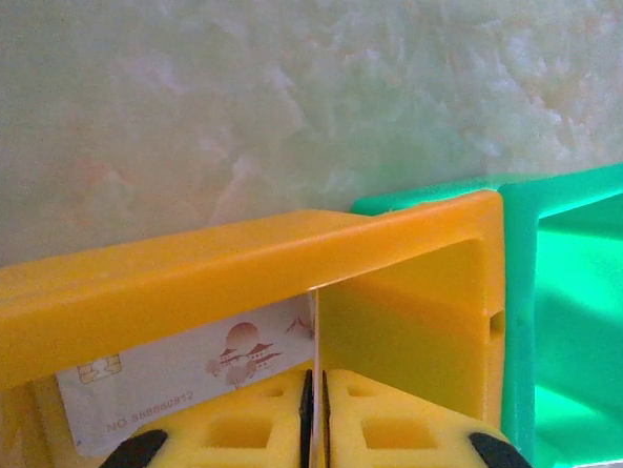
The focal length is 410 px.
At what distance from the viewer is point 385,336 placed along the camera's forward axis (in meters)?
0.135

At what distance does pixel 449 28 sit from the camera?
0.192m

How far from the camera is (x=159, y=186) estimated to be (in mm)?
130

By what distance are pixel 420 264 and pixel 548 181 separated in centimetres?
4.0

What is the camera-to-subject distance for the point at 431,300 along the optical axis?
0.115 metres

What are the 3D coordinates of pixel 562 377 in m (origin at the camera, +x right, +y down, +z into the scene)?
(0.130, 0.074, 0.212)

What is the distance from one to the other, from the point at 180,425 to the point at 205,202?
8.5 centimetres

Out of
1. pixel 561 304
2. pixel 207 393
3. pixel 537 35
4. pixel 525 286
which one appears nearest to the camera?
pixel 525 286

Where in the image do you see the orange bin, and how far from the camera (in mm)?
(239,267), 64 mm

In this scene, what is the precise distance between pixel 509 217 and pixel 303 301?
0.270 ft

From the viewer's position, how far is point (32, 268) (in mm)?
104

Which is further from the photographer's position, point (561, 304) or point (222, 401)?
point (561, 304)

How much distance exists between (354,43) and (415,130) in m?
0.049

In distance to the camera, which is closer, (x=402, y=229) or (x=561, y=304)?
(x=402, y=229)

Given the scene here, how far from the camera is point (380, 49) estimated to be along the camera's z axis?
0.172m

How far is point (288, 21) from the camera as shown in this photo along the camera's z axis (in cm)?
14.7

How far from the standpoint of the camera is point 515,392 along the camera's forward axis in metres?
0.112

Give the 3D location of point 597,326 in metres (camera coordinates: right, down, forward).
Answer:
(0.136, 0.044, 0.194)
